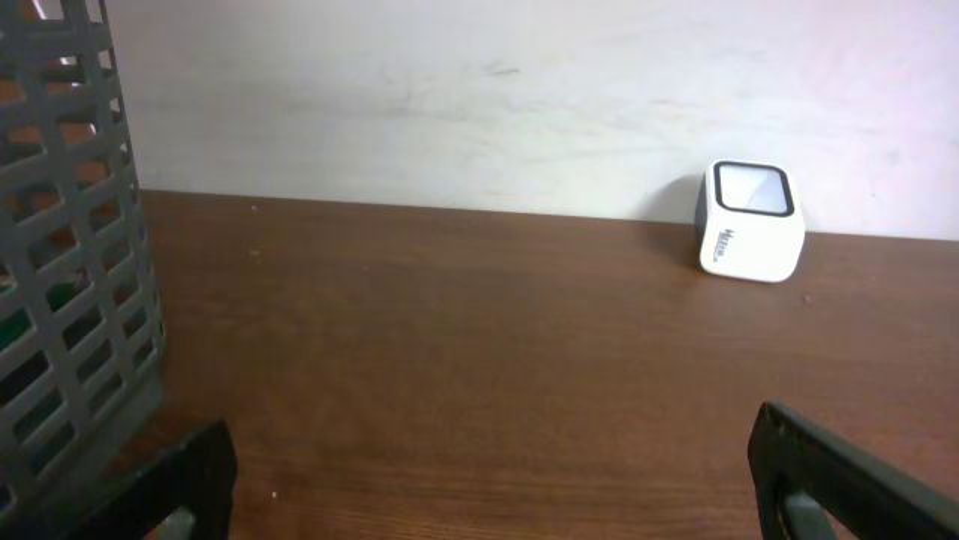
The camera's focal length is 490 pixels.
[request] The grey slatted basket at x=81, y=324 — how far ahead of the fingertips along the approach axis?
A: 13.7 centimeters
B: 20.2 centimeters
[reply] A
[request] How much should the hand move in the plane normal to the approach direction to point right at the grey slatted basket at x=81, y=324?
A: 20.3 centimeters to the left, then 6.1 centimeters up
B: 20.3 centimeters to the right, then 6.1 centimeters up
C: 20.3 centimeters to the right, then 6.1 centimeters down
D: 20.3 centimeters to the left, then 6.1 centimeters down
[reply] D
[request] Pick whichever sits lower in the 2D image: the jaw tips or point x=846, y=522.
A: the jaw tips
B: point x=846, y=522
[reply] B
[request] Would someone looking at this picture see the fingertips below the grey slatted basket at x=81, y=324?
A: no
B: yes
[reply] B
